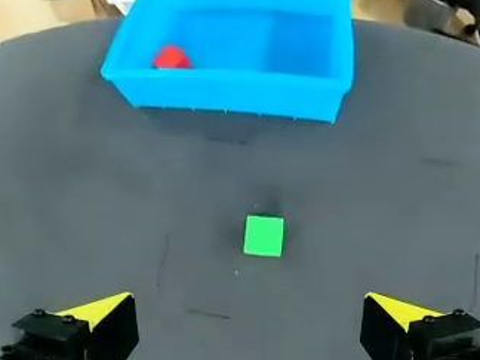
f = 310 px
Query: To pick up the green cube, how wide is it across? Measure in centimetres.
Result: About 3.2 cm
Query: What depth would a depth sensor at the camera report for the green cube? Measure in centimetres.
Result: About 24.0 cm
